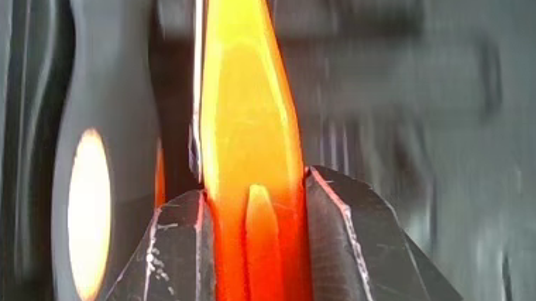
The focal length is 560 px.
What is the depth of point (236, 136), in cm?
9.3
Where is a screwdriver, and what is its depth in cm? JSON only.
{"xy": [109, 142], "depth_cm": 11.4}
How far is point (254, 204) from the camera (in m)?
0.09
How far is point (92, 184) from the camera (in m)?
0.11
